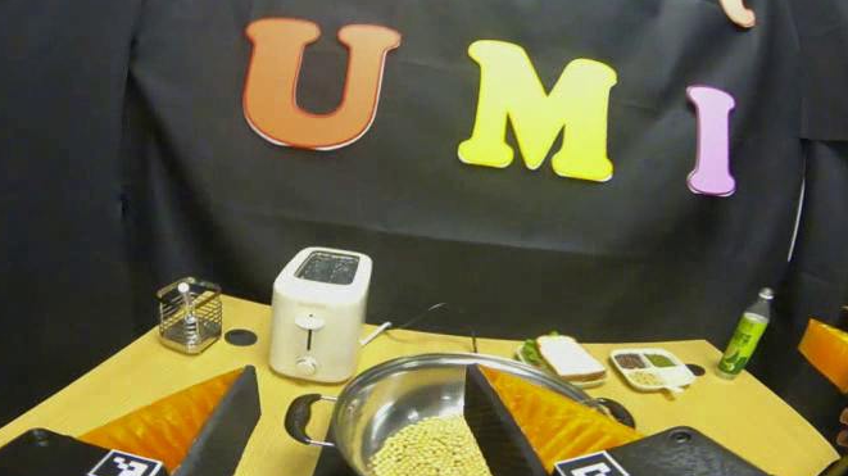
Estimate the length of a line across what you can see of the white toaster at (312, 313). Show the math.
Actual size ≈ 11.9 cm
Endpoints: (271, 307), (363, 322)
Size in the image = √((363 − 271)² + (322 − 307)²) = 93 px
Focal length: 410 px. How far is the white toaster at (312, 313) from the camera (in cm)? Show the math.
Depth = focal length × actual size ÷ size in the image = 410 × 11.9 ÷ 93 = 52.5 cm
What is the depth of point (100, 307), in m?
0.67
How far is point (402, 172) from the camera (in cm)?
79.6
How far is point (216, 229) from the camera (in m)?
0.79
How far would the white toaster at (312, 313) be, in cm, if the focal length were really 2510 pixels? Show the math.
Depth = focal length × actual size ÷ size in the image = 2510 × 11.9 ÷ 93 = 321.2 cm
